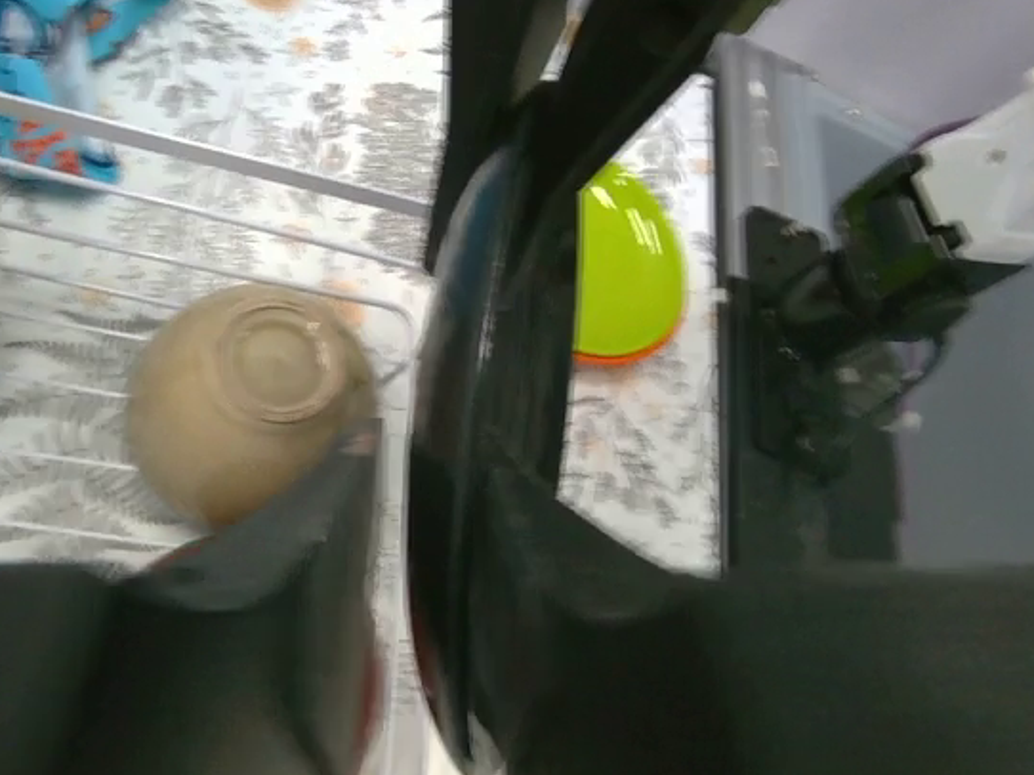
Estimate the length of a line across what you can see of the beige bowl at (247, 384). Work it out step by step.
Physical span ≈ 10.0 cm
Edge pixels: (142, 472), (335, 317)
Span in the image = √((335 - 142)² + (472 - 317)²) = 248 px
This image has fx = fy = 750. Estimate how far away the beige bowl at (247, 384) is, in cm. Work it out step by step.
Distance from the camera = focal length · physical span / span in the image = 750 · 10.0 / 248 = 30.2 cm
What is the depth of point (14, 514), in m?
0.310
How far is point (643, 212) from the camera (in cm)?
48.7
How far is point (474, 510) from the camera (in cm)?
11.9
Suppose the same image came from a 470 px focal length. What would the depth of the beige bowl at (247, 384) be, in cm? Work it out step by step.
Distance from the camera = focal length · physical span / span in the image = 470 · 10.0 / 248 = 19.0 cm
